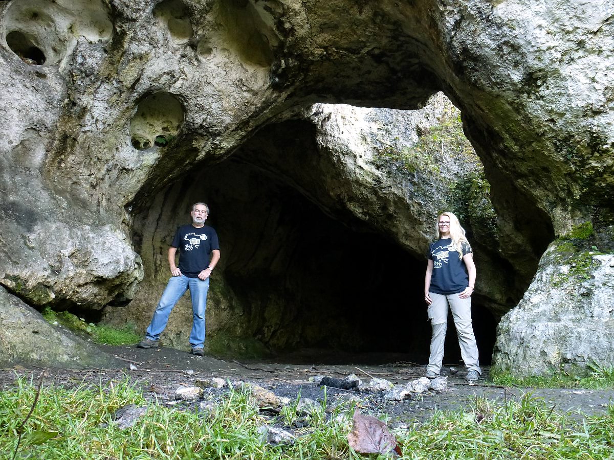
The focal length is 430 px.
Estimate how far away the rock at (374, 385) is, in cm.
356.1
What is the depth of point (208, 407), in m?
2.659
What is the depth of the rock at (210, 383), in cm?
375.7
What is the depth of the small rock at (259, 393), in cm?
298.9
